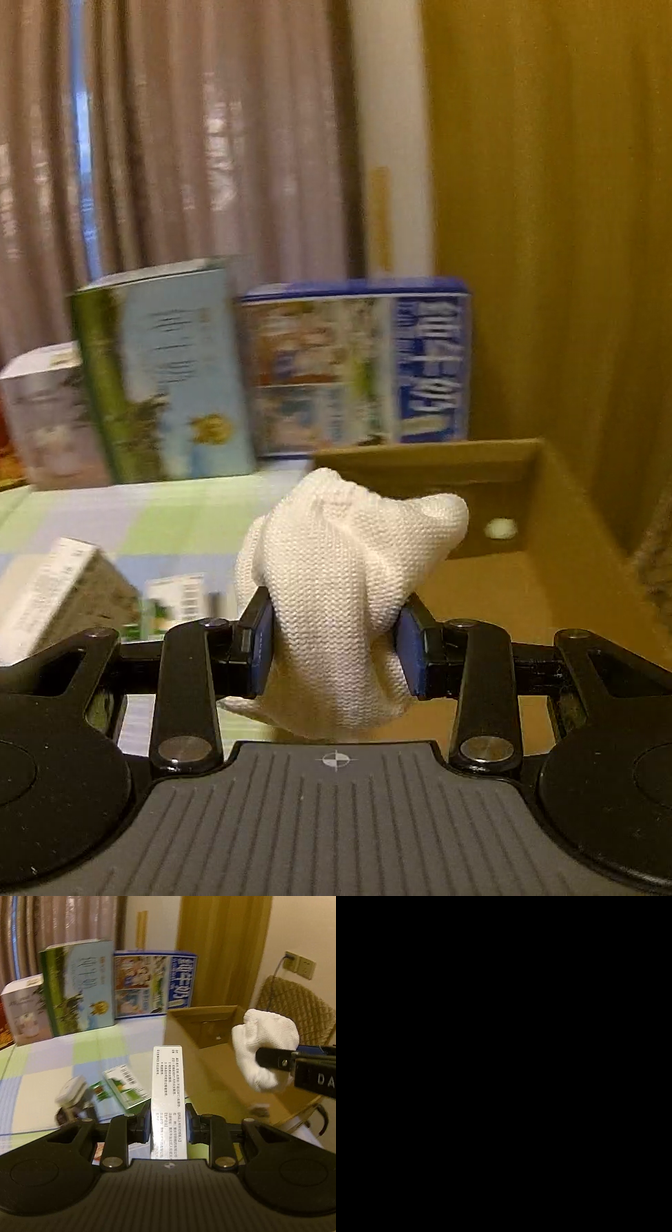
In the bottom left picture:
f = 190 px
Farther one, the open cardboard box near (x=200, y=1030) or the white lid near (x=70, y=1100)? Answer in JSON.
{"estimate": "open cardboard box"}
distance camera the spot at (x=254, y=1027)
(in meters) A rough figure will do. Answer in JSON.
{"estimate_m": 0.17}
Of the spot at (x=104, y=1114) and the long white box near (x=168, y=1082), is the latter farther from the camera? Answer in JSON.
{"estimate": false}
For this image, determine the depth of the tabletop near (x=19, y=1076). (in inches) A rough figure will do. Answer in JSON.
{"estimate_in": 15}
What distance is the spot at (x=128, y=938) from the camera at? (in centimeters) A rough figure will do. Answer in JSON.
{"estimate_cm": 108}
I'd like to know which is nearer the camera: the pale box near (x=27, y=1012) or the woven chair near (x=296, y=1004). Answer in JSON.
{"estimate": "pale box"}
